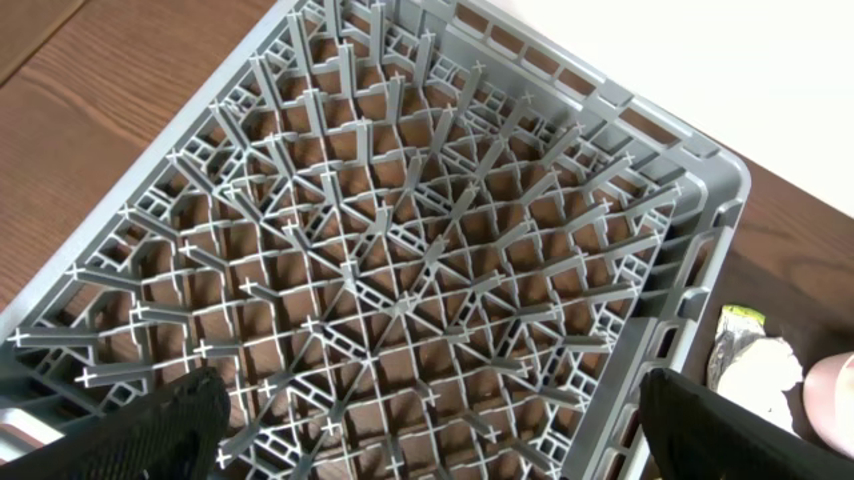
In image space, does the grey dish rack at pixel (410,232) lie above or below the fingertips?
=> above
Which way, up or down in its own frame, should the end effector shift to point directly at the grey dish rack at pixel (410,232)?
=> down
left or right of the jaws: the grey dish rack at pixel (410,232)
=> left
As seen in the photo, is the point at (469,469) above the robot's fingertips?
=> no
